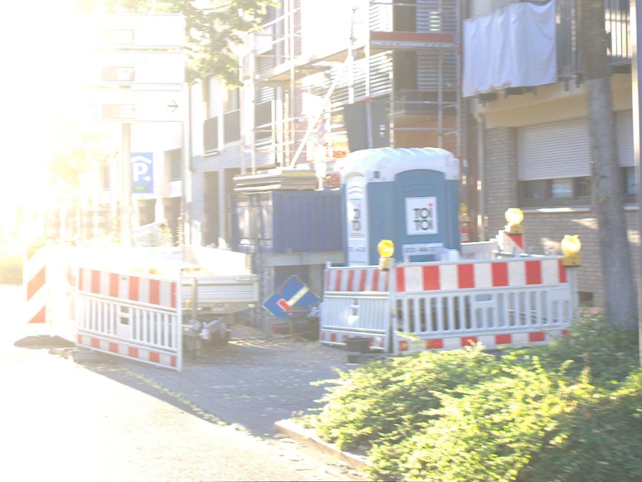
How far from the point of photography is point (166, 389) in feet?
41.6

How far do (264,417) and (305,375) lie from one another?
2670 mm

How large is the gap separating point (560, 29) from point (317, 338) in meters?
5.92

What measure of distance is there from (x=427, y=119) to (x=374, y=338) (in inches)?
369

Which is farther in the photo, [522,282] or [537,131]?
[537,131]

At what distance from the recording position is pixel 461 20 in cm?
2330

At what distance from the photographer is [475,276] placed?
14.4 metres

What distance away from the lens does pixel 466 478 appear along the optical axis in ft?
22.9

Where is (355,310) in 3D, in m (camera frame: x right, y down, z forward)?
(0.40, 0.81, 16.15)

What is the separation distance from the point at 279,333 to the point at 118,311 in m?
3.92

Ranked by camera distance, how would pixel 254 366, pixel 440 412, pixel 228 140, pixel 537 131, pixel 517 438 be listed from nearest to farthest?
pixel 517 438 → pixel 440 412 → pixel 254 366 → pixel 537 131 → pixel 228 140

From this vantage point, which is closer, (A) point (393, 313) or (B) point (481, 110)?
(A) point (393, 313)

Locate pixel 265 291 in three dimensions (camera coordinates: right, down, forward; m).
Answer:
(-0.63, 0.57, 15.49)

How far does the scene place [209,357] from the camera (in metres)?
15.0

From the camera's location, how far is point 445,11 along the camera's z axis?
76.1ft

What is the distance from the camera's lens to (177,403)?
11871 millimetres

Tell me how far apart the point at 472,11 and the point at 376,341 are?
938 centimetres

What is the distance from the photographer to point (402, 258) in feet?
49.0

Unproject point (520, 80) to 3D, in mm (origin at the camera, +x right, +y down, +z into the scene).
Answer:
(2921, -2332, 20132)

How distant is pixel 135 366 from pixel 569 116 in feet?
28.5

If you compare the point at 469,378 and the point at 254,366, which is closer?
the point at 469,378

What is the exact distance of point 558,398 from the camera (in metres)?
6.79

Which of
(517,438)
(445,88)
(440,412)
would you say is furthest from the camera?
(445,88)
